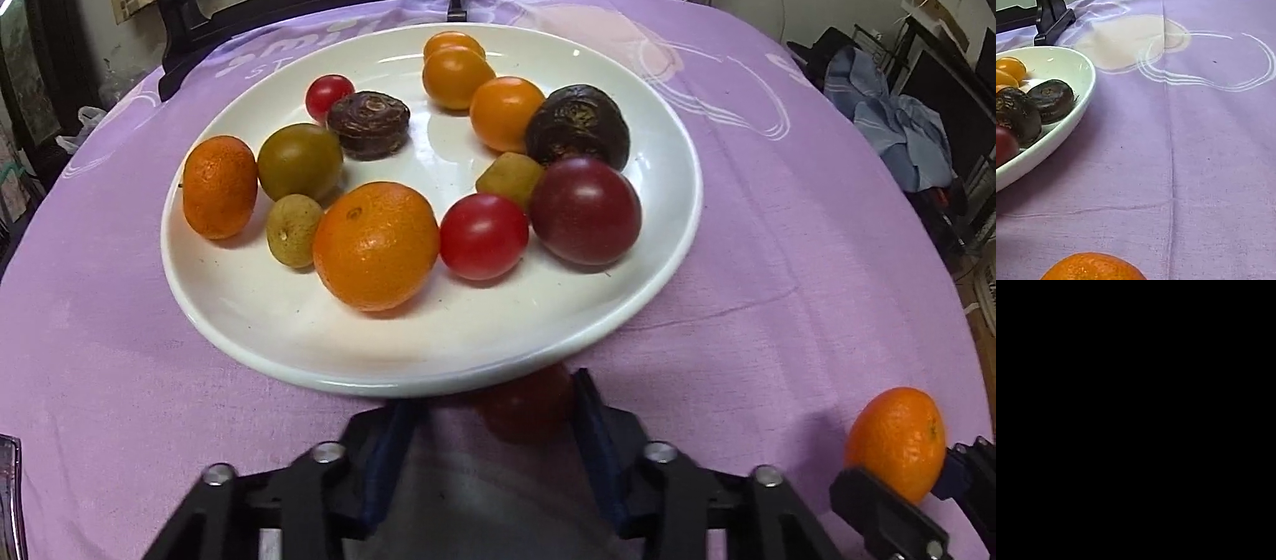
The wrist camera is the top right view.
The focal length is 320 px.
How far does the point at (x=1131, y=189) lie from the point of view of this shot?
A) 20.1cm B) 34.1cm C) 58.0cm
A
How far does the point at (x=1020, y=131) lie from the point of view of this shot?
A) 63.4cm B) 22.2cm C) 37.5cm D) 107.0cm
B
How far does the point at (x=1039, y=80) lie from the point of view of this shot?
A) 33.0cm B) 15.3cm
A
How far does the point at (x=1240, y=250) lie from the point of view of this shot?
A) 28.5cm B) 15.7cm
B
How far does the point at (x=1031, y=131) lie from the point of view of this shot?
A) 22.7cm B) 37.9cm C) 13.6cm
A
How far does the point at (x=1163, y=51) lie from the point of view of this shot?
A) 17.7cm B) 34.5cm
B
